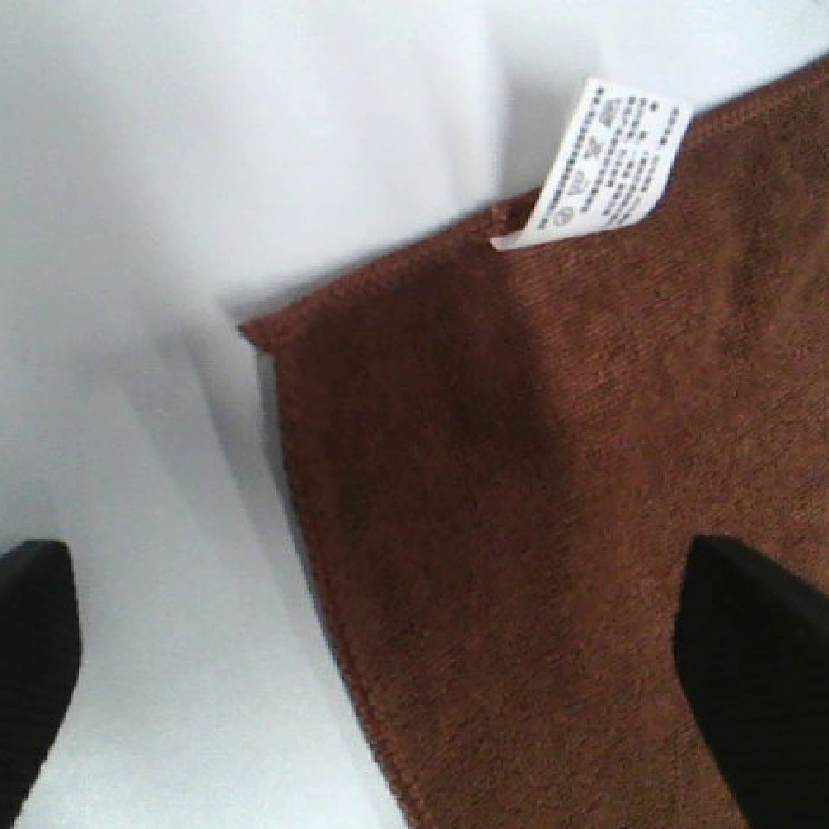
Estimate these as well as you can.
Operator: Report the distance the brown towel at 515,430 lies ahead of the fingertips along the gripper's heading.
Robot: 0.039 meters
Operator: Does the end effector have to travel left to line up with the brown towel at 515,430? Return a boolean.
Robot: false
